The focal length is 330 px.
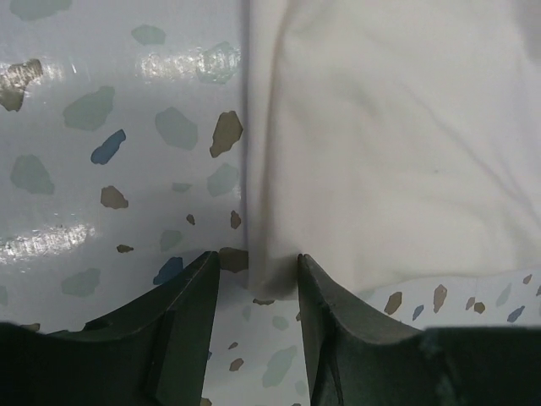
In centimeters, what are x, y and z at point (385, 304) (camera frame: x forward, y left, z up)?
(20.1, -6.7, -6.0)

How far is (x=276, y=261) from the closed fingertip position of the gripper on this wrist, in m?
0.013

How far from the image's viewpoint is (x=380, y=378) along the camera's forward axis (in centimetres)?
4.7

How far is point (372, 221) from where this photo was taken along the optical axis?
0.172 metres

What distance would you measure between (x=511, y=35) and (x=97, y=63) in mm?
207

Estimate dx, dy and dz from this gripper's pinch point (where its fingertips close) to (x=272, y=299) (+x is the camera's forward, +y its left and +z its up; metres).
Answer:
(0.021, -0.006, -0.024)

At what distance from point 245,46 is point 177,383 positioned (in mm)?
122

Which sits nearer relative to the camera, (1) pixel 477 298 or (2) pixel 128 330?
(2) pixel 128 330

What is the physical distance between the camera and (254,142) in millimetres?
144

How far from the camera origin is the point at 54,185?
0.122m

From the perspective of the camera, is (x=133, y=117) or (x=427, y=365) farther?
(x=133, y=117)

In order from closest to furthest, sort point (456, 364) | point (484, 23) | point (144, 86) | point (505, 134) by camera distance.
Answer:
1. point (456, 364)
2. point (144, 86)
3. point (484, 23)
4. point (505, 134)

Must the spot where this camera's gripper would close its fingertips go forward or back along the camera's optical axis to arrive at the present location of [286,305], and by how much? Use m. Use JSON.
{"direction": "forward", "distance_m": 0.026}

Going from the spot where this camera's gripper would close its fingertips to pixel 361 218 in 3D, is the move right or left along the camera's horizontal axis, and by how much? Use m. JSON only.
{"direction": "right", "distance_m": 0.052}

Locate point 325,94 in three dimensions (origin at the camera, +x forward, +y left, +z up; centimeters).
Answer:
(14.7, -2.2, 5.0)

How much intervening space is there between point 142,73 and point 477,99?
171 mm

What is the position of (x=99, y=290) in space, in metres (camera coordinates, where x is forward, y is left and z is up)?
(0.137, 0.074, -0.036)

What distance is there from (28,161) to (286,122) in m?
0.099

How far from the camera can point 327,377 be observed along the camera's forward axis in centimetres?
7.2

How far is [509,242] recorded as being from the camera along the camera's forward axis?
8.52 inches

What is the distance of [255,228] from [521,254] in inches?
7.59

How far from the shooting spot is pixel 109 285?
0.453 ft

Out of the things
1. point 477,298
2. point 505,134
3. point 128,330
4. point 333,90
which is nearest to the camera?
point 128,330

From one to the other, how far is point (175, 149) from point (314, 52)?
7.2cm

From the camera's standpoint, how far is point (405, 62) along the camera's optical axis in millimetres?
159

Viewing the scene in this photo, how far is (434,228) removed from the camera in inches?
7.45

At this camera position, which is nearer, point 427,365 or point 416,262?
point 427,365
